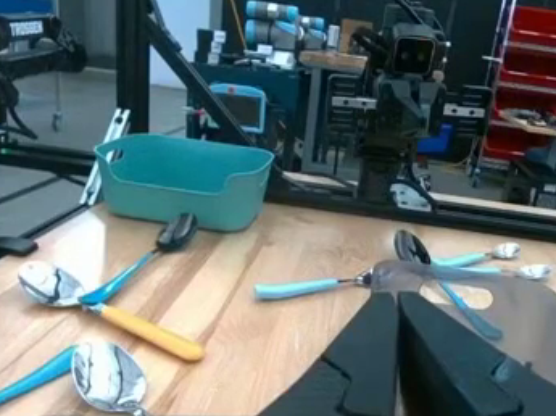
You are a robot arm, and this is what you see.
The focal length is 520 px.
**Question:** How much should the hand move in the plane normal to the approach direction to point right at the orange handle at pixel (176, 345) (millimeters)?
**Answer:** Left: 137 mm; down: 170 mm.

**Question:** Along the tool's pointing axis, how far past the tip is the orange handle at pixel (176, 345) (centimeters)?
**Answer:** ~23.9 cm.

